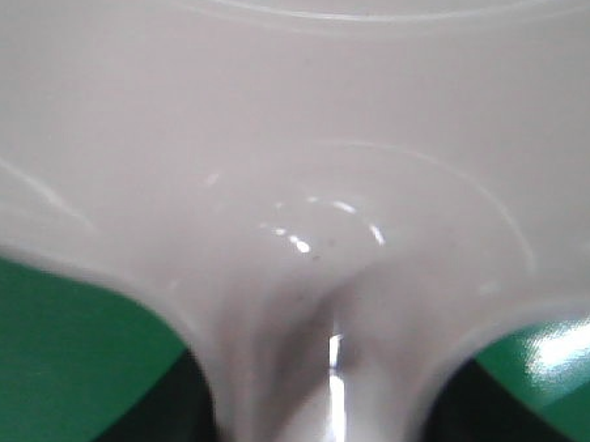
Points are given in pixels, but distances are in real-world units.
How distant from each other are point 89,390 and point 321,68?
0.664 feet

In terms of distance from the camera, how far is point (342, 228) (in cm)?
12.0

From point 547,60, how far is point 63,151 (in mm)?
90

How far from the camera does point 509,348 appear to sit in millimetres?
199

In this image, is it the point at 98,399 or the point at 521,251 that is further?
the point at 98,399

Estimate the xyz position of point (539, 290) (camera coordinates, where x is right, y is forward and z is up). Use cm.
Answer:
(5.0, 13.1, -1.4)

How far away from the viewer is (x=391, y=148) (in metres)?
0.121

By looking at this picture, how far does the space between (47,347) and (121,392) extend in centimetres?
3.3

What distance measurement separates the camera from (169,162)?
12.1 centimetres

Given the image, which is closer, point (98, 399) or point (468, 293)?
point (468, 293)

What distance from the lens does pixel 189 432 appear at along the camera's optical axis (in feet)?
0.252

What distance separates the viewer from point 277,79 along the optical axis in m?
0.123

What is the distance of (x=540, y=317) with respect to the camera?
15.3cm

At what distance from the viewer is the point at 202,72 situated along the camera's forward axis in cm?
12.3

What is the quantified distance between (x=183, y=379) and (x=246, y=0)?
0.231ft

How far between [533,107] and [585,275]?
0.115 ft

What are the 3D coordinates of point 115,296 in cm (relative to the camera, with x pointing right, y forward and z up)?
(-4.7, 17.5, -2.0)

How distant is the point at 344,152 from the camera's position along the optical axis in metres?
0.123

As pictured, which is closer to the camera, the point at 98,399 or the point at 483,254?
the point at 483,254

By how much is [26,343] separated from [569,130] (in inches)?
8.21

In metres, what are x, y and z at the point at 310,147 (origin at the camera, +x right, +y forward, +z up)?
(0.003, 0.122, 0.014)
